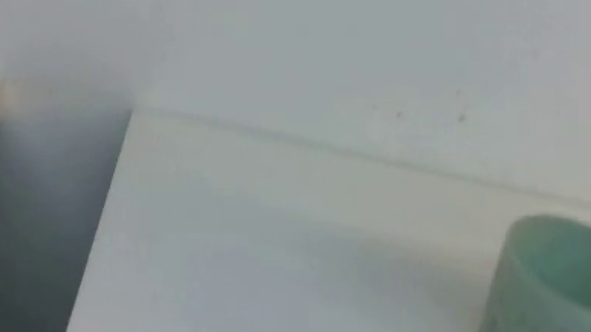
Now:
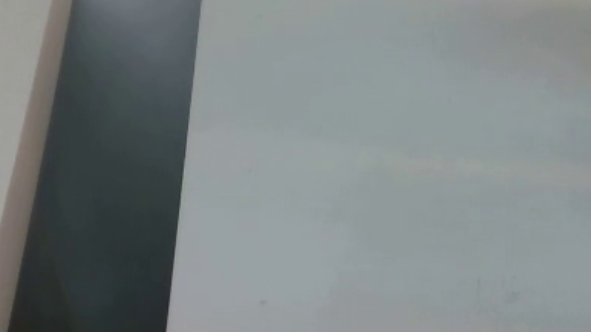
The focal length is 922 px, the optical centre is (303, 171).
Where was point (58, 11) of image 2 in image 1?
out of view
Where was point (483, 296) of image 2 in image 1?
out of view
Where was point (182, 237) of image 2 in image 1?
out of view
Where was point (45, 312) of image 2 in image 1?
out of view
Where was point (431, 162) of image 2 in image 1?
out of view
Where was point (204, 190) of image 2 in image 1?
out of view
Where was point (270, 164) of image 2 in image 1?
out of view
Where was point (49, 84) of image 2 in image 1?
out of view
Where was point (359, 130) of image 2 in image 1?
out of view
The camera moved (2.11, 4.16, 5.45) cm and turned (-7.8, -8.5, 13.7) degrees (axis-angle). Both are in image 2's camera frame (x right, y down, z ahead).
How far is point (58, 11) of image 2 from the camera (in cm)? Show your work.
In image 1: out of view, so can't triangulate
Depth ≈ 54.0 cm
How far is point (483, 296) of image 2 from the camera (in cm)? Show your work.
In image 1: out of view, so can't triangulate
Depth ≈ 34.3 cm
